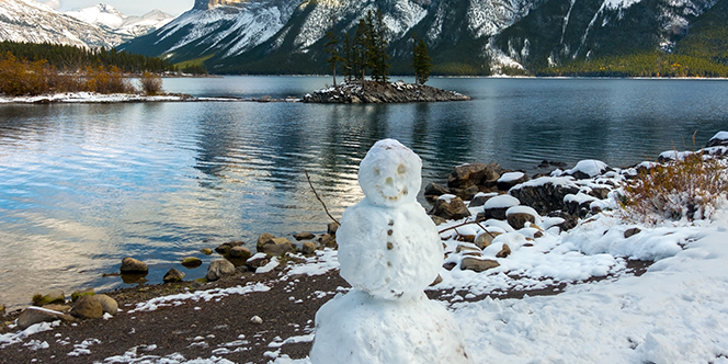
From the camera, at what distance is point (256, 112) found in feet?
219

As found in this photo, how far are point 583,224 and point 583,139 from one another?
1327 inches

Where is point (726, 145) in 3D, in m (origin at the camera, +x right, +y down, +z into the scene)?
(20.34, -2.06, 28.06)

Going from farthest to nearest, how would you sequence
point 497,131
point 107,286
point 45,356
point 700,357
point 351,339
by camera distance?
point 497,131 > point 107,286 > point 45,356 > point 700,357 > point 351,339

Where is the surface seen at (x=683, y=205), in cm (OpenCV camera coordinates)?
(692, 51, 1079)

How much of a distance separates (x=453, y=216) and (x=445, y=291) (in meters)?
8.65

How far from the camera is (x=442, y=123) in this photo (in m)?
55.9

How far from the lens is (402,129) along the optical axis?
51025 millimetres

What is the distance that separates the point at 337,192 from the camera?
24229 millimetres

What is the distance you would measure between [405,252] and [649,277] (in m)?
5.22

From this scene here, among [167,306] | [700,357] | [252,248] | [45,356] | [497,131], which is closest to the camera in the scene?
[700,357]

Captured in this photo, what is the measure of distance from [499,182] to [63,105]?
74414 mm

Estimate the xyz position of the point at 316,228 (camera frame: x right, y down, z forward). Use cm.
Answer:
(-175, 171, 1805)

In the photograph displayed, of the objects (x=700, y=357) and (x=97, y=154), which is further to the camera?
(x=97, y=154)

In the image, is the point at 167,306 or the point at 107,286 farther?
the point at 107,286

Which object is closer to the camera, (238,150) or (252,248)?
(252,248)

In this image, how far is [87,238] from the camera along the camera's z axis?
16481mm

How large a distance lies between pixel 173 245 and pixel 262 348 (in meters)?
9.37

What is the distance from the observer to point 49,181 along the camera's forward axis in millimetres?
25236

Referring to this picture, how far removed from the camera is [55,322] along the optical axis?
9516mm

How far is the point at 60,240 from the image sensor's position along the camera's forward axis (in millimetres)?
16219

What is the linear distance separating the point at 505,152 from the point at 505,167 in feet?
17.8

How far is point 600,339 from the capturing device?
20.0 feet
